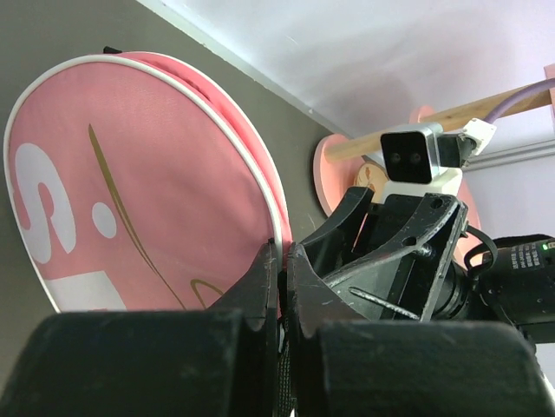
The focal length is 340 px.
Is point (265, 228) further away from the camera than point (218, 287)? True or false? false
For this image, determine the depth of point (149, 204). approx. 17.8 cm
what depth is point (395, 147) at approx. 25.6 cm
Give the depth of point (23, 183) relative to the camera. approx. 21.5 cm
How far into the scene is point (185, 69), counting from the camera? approx. 15.2 cm
How far does point (149, 204) sit from point (23, 183)? approx. 10.4 cm
Quick check: how far is point (355, 275) from point (185, 69)? approx. 13.5 cm
Could you check if point (355, 275) is closer to the camera than 50 cm? True or false? true
